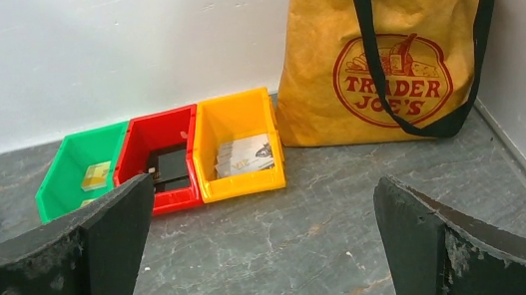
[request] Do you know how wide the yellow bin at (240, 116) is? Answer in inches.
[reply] I'd estimate 5 inches.
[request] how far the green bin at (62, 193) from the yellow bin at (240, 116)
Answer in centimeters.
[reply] Close to 31 centimeters.
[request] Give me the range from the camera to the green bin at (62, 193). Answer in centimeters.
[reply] Around 61 centimeters.
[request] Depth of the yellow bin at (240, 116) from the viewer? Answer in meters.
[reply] The camera is 0.66 meters from the yellow bin at (240, 116).
